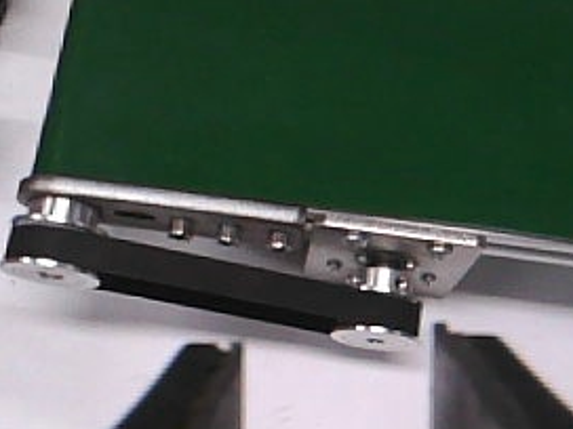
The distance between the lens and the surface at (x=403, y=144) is 30 centimeters.
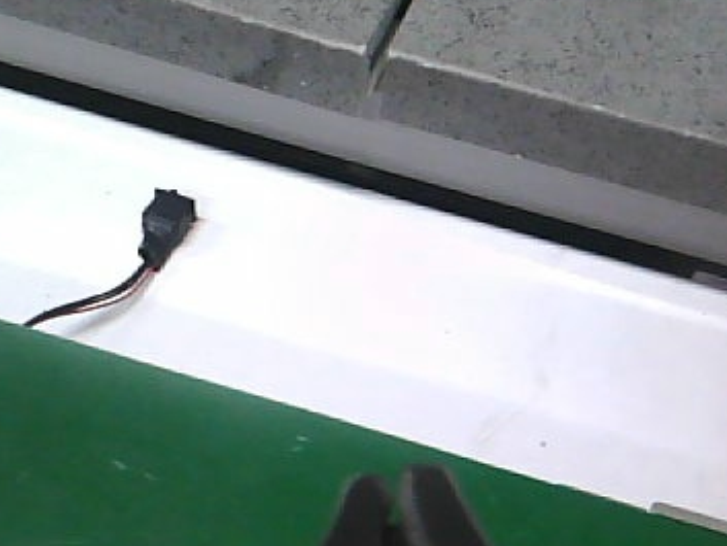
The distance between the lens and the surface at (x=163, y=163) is 53 centimeters.
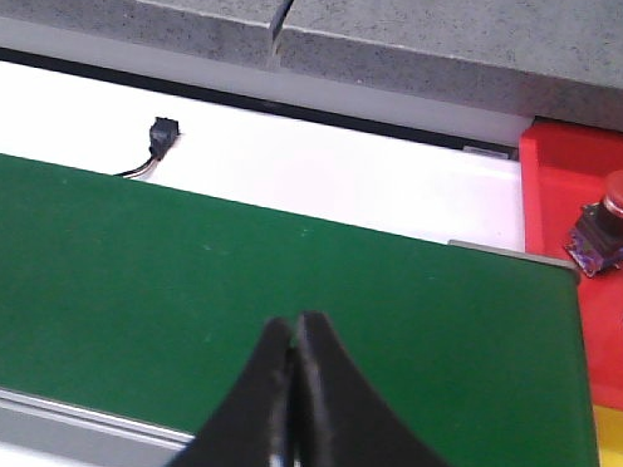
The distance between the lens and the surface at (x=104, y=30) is 52 centimeters.
